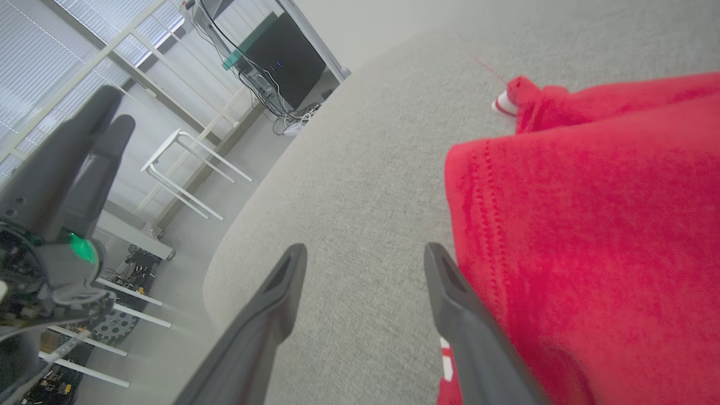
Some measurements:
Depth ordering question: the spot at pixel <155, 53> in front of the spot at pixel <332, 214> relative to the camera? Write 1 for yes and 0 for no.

0

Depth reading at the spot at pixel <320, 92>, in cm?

178.4 centimeters

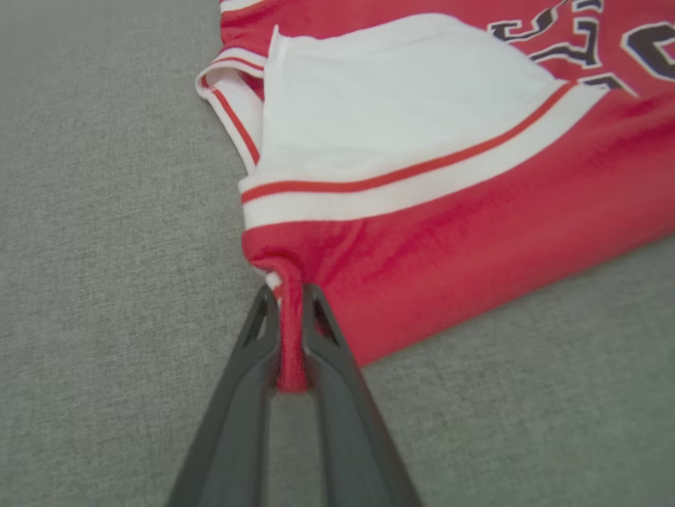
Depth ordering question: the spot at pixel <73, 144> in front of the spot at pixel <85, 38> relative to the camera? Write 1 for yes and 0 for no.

1

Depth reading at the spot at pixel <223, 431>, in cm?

5.7 centimeters

